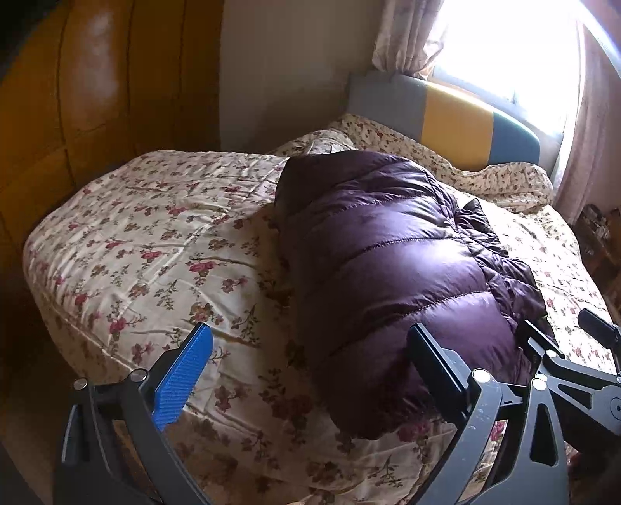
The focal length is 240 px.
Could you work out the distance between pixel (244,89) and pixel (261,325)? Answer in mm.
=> The distance is about 1699 mm.
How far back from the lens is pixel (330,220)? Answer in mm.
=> Roughly 214 mm.
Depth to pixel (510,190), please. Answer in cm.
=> Depth: 86.8 cm.
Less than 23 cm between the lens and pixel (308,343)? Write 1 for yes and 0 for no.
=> 1
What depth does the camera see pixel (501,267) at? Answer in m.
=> It's about 0.165 m away.
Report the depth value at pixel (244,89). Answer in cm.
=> 130.7 cm or so.
